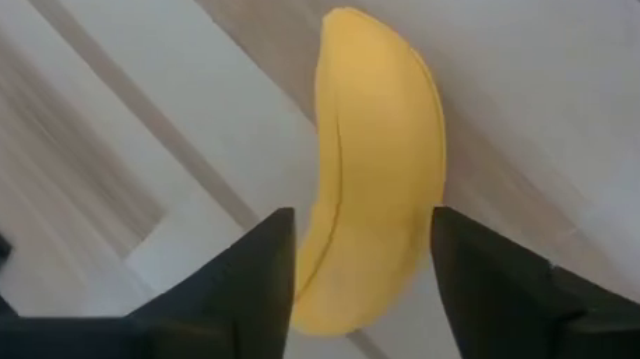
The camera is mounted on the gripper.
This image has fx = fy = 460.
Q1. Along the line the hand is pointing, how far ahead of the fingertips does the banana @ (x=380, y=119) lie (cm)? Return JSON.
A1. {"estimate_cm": 1.0}

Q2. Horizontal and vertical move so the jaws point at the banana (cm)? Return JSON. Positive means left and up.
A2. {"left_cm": -0.4, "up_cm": 2.3}

